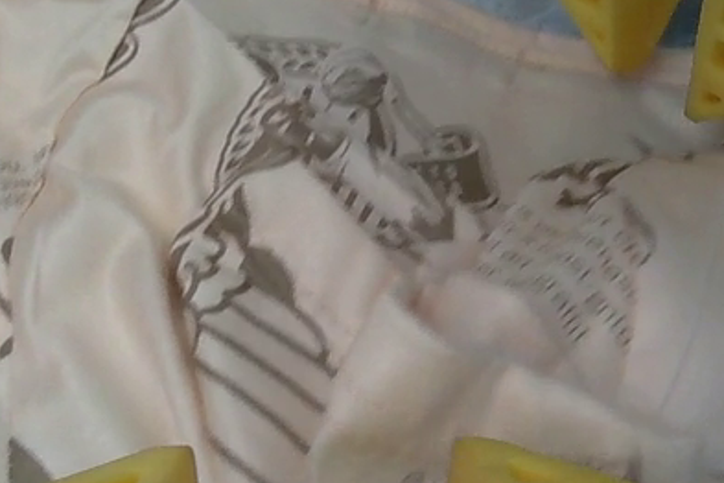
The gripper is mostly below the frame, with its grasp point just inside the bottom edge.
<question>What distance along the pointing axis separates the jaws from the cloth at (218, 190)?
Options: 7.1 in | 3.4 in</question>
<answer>3.4 in</answer>
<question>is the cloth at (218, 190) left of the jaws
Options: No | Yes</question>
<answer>Yes</answer>
